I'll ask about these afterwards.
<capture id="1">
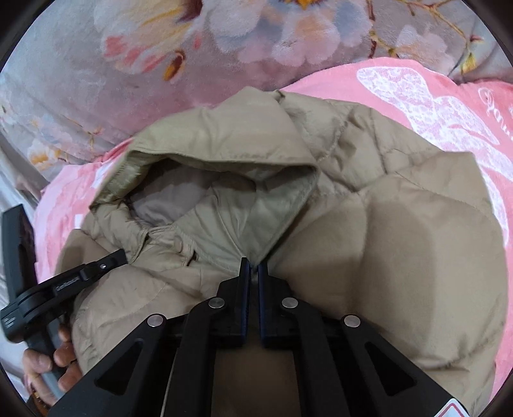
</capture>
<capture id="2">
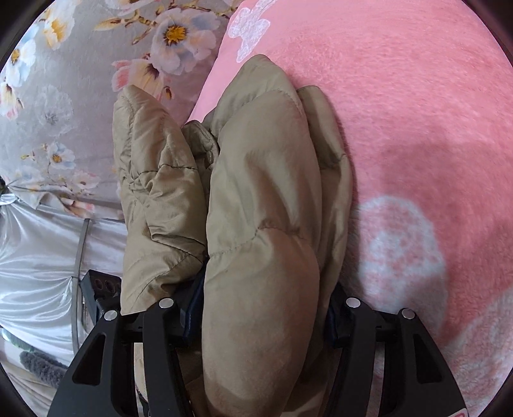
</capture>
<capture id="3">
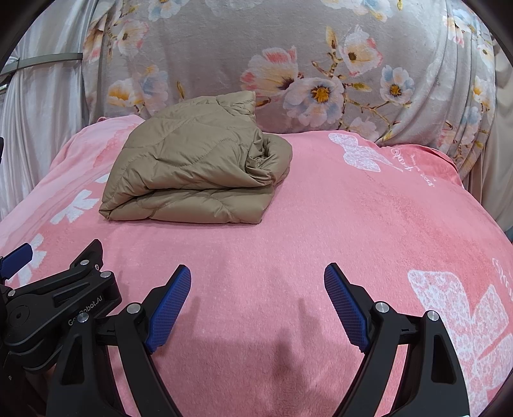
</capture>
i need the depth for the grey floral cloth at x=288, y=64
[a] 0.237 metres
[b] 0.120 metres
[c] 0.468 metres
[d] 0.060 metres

c

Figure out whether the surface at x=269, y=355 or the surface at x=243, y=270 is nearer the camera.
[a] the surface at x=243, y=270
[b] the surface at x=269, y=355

b

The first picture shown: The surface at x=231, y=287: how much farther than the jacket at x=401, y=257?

0.022 metres

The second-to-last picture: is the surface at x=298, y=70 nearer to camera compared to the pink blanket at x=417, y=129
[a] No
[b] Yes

a

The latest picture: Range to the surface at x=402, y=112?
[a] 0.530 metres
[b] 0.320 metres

a

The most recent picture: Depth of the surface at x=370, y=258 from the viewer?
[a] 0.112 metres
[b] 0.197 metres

b

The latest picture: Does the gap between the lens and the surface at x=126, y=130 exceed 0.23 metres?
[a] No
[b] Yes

b

